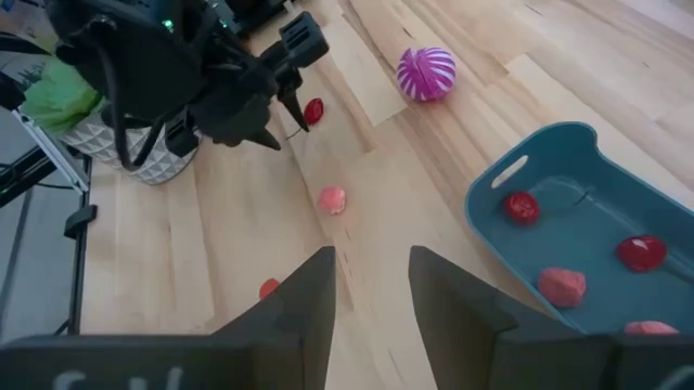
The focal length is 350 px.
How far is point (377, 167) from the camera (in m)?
0.354
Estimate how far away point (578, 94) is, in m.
0.303
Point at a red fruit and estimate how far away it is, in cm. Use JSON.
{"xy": [642, 249], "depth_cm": 22.2}
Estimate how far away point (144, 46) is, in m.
0.197
